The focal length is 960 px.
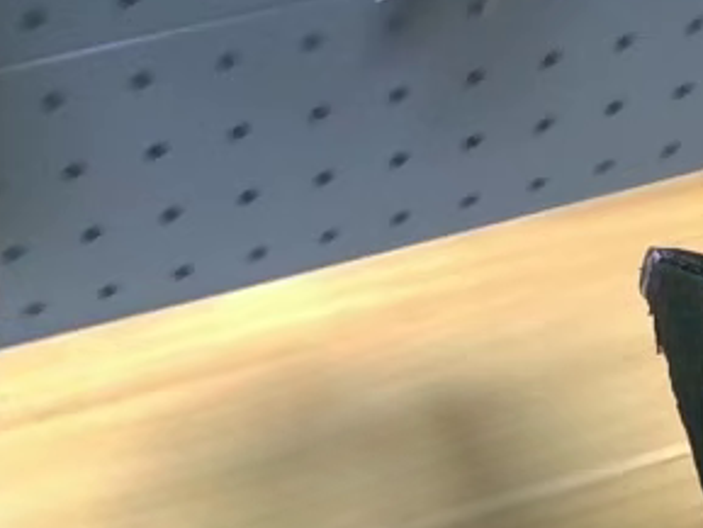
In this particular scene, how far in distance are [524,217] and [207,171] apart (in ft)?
0.39

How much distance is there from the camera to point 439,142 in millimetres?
303

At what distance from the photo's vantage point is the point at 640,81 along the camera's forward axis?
312 mm

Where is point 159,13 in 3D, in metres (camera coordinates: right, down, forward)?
(-0.050, -0.065, 0.242)

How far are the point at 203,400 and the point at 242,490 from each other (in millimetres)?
34

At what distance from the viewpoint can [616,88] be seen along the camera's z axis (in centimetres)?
31.1

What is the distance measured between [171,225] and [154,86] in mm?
51

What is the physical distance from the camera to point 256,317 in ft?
1.03

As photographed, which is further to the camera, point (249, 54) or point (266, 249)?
point (266, 249)

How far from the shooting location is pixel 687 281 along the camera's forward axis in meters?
0.10

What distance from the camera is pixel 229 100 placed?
268 millimetres

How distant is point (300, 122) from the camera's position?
28.1 centimetres

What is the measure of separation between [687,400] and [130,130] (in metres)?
0.19

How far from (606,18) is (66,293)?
0.18 m

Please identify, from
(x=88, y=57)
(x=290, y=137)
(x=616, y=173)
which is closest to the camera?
(x=88, y=57)

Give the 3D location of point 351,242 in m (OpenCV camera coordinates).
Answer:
(-0.001, -0.008, 0.320)

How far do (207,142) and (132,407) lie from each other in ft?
0.28

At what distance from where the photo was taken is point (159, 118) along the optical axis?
10.39 inches

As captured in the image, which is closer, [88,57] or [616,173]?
[88,57]

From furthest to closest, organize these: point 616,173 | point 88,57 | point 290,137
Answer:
point 616,173 > point 290,137 > point 88,57

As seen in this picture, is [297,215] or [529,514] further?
[297,215]

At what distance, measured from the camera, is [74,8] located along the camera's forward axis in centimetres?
23.3

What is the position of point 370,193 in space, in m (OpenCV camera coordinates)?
(0.005, -0.023, 0.308)
